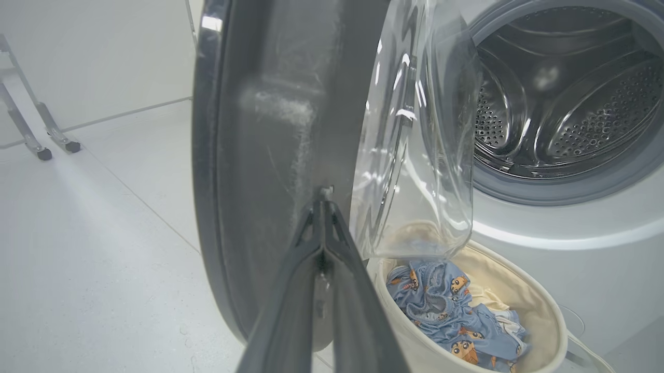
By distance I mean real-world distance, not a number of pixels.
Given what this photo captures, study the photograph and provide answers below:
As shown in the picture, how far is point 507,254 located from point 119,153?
1.532 m

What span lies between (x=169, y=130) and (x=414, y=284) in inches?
58.87

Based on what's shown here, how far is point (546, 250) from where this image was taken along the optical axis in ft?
1.417

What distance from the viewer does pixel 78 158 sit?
44.68 inches

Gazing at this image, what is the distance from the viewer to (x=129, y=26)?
1269mm

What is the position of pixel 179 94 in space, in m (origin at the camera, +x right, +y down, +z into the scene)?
(-0.963, -0.554, 1.614)

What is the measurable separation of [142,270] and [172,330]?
0.705 ft

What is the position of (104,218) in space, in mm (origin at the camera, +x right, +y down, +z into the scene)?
(-741, 124, 815)

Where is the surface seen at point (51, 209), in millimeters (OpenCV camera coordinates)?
(-959, 98, 833)

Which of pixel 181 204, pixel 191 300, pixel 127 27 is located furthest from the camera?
pixel 127 27

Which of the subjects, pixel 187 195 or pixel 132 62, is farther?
pixel 132 62

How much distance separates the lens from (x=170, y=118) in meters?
1.575

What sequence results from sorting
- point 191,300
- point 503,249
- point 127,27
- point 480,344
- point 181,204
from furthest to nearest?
point 127,27 → point 181,204 → point 191,300 → point 503,249 → point 480,344

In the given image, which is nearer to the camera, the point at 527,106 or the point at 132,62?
the point at 527,106

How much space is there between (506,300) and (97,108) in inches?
73.88

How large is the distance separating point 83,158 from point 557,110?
1791 mm

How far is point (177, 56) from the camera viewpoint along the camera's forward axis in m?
1.511

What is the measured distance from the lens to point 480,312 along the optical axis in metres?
0.433

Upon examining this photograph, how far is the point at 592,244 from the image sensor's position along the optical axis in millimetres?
389

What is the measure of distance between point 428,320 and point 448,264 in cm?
10.9

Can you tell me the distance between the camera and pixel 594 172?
1.198ft

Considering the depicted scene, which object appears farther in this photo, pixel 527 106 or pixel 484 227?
pixel 527 106

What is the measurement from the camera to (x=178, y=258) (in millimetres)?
694
